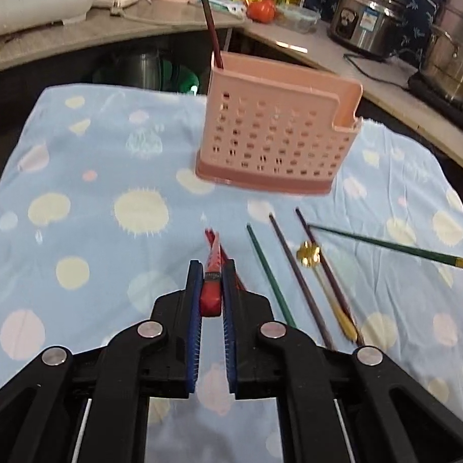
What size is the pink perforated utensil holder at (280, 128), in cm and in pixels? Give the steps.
Physical size ≈ 16.0 cm
Edge pixels: (269, 190), (292, 64)
Apparent size = sqrt((292 - 269)^2 + (190 - 64)^2) = 128 px
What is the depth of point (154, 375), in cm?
6.3
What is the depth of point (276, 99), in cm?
31.1
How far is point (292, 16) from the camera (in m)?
0.923
